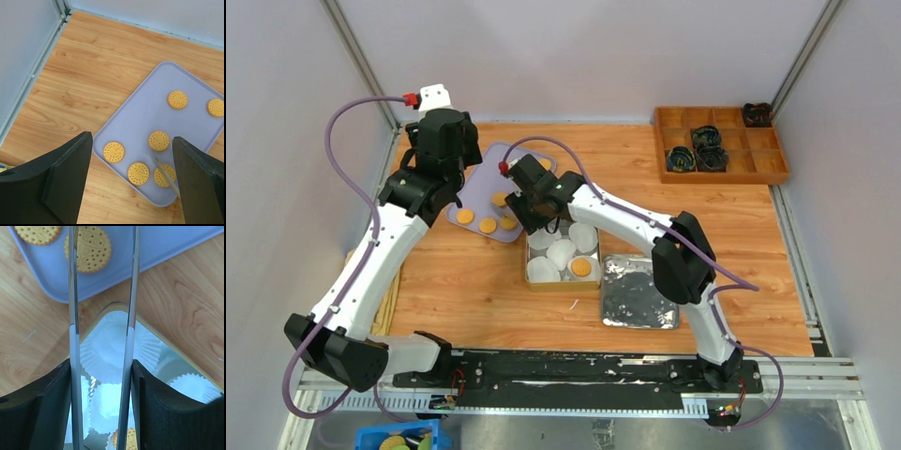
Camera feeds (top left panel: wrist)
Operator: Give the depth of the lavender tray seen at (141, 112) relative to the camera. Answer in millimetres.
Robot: The z-distance from the camera to the lavender tray seen at (141, 112) is 485 mm.
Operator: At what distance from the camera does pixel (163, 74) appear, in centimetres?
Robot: The estimated depth of pixel (163, 74) from the camera is 51.6 cm.
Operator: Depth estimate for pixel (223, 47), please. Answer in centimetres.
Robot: Pixel (223, 47) lies at roughly 53.5 cm from the camera.
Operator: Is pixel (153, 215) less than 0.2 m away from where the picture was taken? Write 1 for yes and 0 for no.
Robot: 0
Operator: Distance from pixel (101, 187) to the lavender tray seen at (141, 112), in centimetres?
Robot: The distance of the lavender tray seen at (141, 112) from pixel (101, 187) is about 19.4 cm.
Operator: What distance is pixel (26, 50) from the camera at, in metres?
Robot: The distance between the lens and pixel (26, 50) is 0.554 m.
